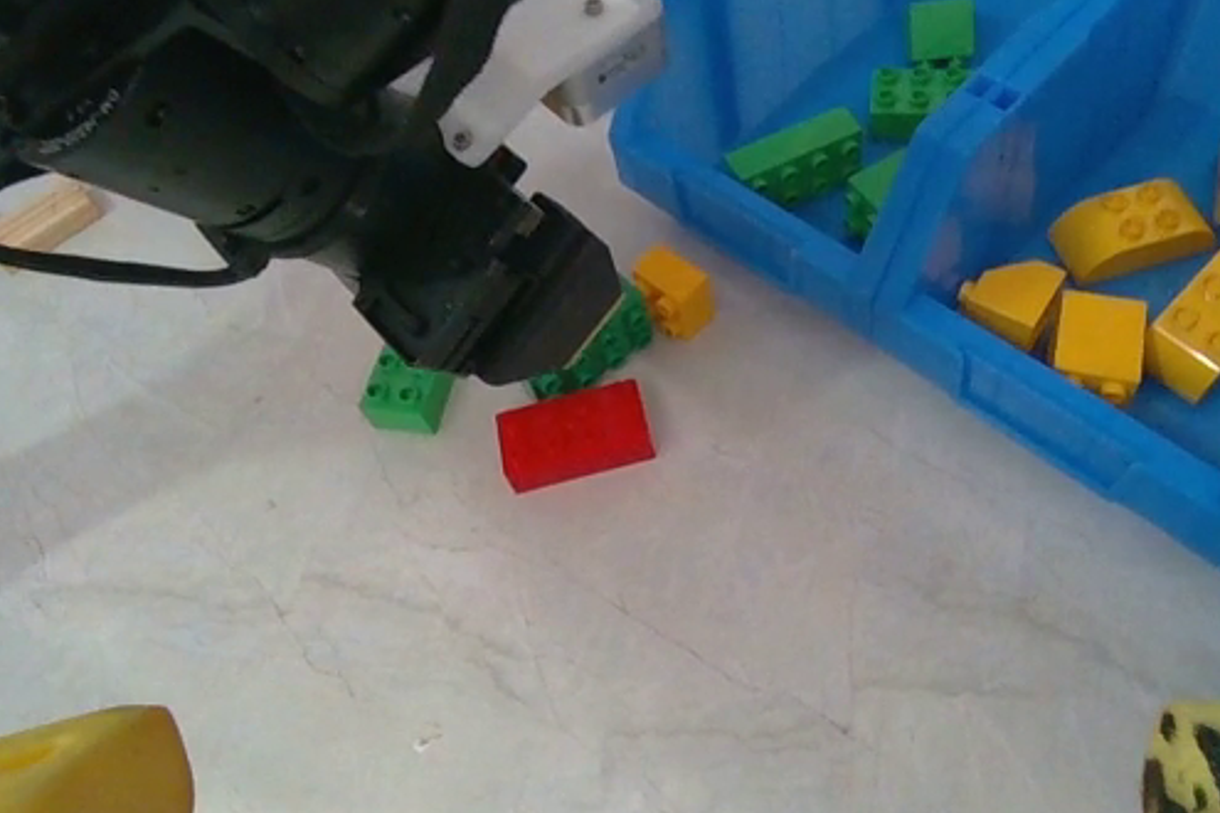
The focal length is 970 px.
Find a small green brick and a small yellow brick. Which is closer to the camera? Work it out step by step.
Small green brick: at (405, 400), depth ≈ 43.4 cm
Small yellow brick: at (1100, 328), depth ≈ 38.0 cm
Depths: 38.0 < 43.4
Closer to the camera: small yellow brick
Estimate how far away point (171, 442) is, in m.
0.465
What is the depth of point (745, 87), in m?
0.481
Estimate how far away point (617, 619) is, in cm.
38.7
